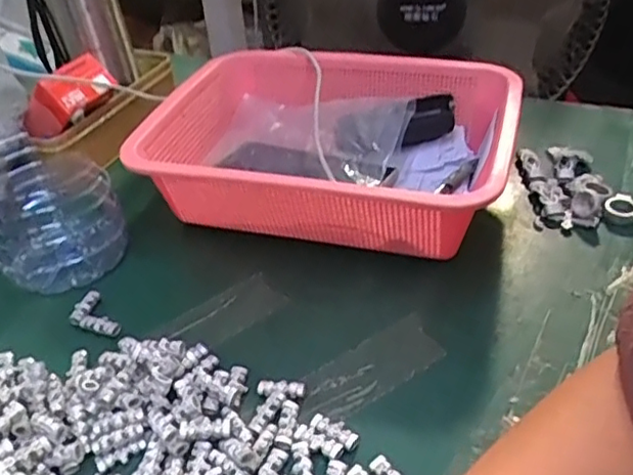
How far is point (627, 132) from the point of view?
2.042 feet

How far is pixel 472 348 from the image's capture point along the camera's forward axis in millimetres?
421

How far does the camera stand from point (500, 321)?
438 millimetres

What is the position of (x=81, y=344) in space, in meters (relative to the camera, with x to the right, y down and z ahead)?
(-0.166, 0.076, 0.447)

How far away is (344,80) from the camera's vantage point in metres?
0.61

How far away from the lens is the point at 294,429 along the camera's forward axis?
37.8 centimetres

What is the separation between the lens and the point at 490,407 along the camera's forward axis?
1.269ft

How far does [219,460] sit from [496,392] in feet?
0.57

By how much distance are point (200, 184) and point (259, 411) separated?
18.5cm

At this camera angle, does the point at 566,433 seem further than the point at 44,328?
No

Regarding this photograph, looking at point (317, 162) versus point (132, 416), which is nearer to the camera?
point (132, 416)

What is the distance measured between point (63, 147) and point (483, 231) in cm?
38.3

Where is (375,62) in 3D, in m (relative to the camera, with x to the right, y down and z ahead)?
(0.056, -0.164, 0.596)

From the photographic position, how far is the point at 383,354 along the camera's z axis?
42.6cm

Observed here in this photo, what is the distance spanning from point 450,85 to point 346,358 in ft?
0.92

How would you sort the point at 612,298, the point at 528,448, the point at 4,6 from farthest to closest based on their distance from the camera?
the point at 4,6 > the point at 612,298 > the point at 528,448

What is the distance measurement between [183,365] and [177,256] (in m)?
0.14

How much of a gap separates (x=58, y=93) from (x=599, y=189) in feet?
1.55

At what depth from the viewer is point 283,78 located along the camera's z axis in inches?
24.25

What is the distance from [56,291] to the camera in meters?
0.50

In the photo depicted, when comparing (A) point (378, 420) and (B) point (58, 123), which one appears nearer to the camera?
(A) point (378, 420)

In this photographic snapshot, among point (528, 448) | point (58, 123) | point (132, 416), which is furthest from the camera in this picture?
point (58, 123)

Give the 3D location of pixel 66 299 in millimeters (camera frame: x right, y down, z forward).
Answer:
(-193, 48, 488)
